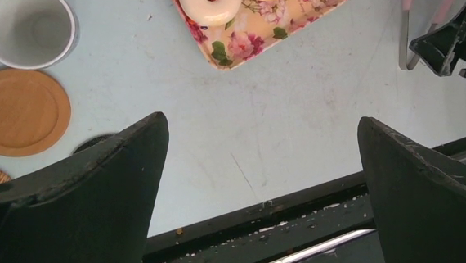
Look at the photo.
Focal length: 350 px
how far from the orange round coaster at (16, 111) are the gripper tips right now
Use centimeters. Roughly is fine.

31

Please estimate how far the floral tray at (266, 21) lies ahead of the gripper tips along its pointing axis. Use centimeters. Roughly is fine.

25

